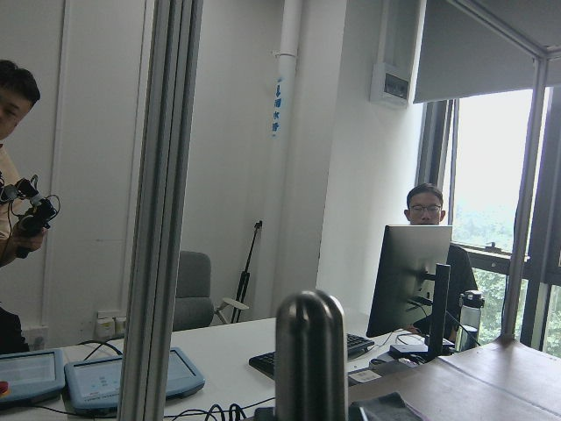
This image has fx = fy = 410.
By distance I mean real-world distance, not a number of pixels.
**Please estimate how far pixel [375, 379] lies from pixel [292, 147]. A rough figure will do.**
The real-world distance between pixel [375, 379] and pixel [292, 147] is approximately 193 centimetres.

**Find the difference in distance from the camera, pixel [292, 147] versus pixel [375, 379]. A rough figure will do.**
Relative to the camera, pixel [292, 147] is deeper than pixel [375, 379] by 175 centimetres.

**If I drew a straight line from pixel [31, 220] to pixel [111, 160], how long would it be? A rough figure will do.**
Straight-line distance, pixel [31, 220] to pixel [111, 160]: 136 centimetres.

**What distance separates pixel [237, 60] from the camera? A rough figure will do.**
The distance between the lens and pixel [237, 60] is 283 centimetres.

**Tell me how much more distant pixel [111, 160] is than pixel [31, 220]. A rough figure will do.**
The range offset of pixel [111, 160] beyond pixel [31, 220] is 128 centimetres.

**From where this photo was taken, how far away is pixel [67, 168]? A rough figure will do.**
The scene depth at pixel [67, 168] is 225 centimetres.

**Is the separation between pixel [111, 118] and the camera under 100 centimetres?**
No.

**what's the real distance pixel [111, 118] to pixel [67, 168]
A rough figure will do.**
The actual distance between pixel [111, 118] and pixel [67, 168] is close to 38 centimetres.

